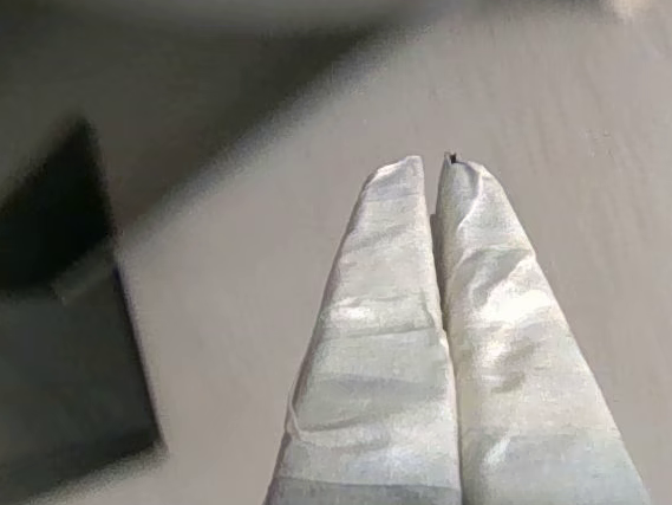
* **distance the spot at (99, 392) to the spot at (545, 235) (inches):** 13
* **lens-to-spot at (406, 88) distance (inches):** 12
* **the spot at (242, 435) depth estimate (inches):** 16
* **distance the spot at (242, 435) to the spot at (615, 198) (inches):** 9
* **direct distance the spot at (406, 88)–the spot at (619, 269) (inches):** 4
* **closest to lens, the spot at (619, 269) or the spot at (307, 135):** spot at (619, 269)
